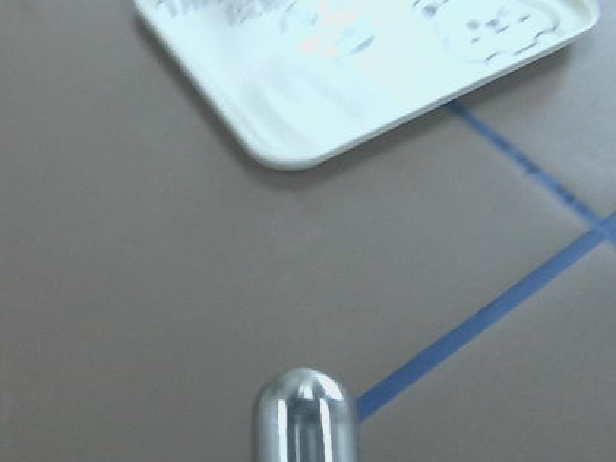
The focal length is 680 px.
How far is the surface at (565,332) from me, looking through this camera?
14.8 inches or so.
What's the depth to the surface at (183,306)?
It's about 14.2 inches away.
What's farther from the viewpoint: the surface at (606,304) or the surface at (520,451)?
The surface at (606,304), by depth.
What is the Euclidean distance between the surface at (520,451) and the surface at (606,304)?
It's about 4.2 inches.
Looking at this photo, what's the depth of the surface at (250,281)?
Somewhere near 14.8 inches.
